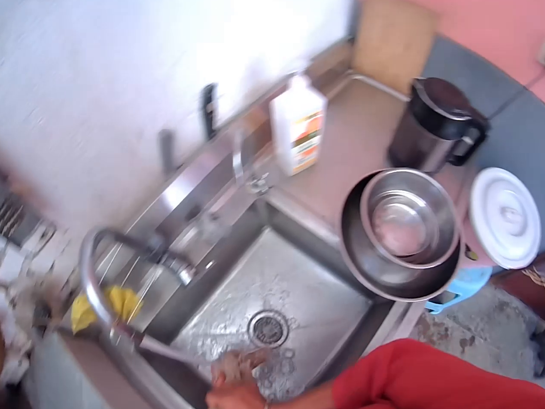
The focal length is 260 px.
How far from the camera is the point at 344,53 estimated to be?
2.544 ft

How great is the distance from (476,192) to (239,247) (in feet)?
2.436

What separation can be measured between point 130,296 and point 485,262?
3.940 ft

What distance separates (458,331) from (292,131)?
1.564 m

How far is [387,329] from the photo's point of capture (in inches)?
19.44

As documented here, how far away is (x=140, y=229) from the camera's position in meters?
0.496

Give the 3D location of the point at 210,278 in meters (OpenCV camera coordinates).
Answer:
(-0.183, 0.216, 0.741)

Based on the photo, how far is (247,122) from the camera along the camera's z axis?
0.654 m

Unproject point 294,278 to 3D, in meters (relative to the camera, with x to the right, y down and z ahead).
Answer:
(0.065, 0.222, 0.770)

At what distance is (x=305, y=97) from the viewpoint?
0.481 m

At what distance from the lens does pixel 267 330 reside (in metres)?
0.706

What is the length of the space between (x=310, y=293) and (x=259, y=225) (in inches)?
9.88

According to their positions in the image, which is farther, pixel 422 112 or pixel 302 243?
pixel 302 243

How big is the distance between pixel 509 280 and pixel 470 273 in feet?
3.187

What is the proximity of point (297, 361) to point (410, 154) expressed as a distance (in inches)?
25.74

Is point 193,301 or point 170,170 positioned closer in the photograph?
point 170,170

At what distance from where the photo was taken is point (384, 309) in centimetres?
68.0

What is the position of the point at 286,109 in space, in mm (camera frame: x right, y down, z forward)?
(26, -190, 501)

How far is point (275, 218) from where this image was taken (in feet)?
2.656

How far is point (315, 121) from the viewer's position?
537 millimetres
